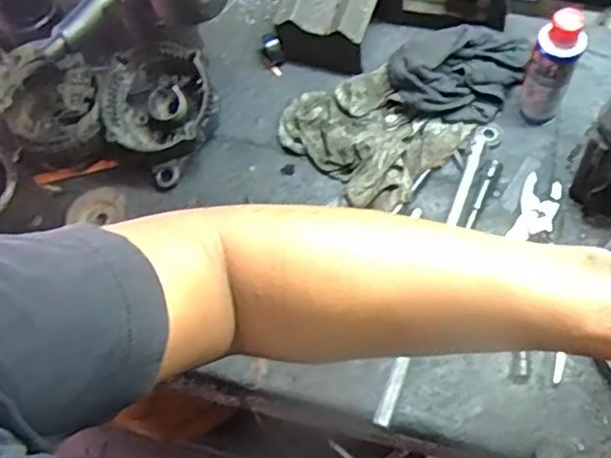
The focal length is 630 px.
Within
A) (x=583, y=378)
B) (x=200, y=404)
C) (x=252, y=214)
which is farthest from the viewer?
(x=200, y=404)

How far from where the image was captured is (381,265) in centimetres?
35.3

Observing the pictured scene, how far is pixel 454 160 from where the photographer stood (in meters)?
0.772

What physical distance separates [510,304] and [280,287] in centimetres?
12.6

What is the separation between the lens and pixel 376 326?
1.225ft

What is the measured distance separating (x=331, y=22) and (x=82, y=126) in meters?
0.327

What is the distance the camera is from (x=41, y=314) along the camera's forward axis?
0.942ft

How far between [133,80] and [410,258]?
56.5 cm

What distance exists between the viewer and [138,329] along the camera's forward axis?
1.028 ft

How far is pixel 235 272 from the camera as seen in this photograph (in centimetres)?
36.1

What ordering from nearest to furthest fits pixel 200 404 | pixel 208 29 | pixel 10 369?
pixel 10 369, pixel 208 29, pixel 200 404

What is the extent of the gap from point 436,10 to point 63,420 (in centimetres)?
70.4

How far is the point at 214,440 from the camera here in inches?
53.64

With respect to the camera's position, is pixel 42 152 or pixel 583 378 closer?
pixel 583 378

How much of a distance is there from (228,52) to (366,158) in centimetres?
28.4

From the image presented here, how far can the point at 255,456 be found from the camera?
137.4cm

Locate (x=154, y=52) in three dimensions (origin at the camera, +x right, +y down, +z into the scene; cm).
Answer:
(-18.5, -21.9, 78.4)

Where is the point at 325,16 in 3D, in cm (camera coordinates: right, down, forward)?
(2.6, -27.5, 79.8)

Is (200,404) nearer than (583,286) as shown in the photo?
No

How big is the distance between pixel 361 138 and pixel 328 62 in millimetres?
156

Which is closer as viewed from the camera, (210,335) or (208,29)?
(210,335)

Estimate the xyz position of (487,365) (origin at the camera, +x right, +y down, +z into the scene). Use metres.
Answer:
(0.194, 0.144, 0.676)

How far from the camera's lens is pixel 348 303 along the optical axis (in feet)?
1.190
